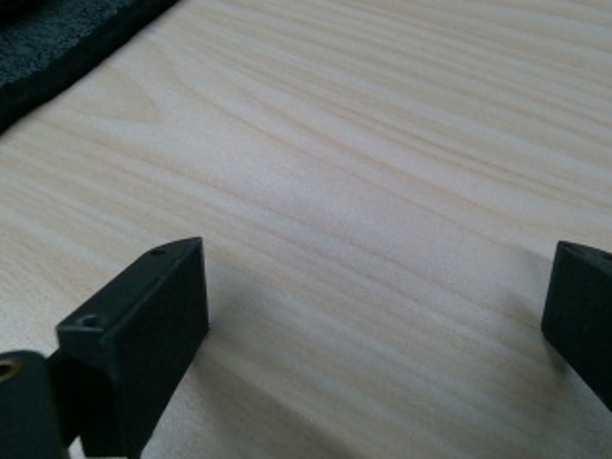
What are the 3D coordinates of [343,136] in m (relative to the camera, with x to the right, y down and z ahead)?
(0.012, -0.029, 0.129)

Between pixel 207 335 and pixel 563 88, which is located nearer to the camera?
pixel 207 335

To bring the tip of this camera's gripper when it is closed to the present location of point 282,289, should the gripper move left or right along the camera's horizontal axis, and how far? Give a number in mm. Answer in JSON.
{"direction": "left", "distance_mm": 22}

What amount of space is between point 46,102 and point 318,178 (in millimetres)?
97

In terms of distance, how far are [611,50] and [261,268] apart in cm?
14.5

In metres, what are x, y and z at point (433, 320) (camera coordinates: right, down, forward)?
(0.031, 0.022, 0.100)

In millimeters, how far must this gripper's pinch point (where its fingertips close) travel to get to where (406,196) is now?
21

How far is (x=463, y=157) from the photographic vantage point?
0.402 feet

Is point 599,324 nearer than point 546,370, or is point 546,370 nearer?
point 599,324

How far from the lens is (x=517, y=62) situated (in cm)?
14.1

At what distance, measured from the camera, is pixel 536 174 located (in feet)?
0.387

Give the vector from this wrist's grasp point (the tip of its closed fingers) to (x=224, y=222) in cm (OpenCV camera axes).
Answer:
(-3.9, -0.8, 0.6)

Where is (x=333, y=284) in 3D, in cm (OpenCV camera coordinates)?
(0.7, 1.4, 10.6)

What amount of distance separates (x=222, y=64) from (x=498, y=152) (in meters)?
0.098

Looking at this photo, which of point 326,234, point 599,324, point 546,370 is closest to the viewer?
point 599,324

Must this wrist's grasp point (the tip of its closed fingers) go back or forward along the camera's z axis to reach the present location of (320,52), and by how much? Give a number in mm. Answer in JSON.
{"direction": "forward", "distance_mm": 37}

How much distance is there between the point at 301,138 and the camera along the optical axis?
13.0 cm

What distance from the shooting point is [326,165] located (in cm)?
12.4

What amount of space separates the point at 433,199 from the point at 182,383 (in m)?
0.080

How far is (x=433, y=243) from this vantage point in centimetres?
11.0

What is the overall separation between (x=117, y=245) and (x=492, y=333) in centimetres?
10.0

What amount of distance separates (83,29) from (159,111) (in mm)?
50

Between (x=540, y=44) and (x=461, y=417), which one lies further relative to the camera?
(x=540, y=44)

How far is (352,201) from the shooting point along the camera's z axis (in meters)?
0.118

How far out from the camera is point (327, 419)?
91 mm

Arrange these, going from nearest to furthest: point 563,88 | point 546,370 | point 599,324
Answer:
point 599,324 → point 546,370 → point 563,88

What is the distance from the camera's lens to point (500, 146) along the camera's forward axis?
0.124m
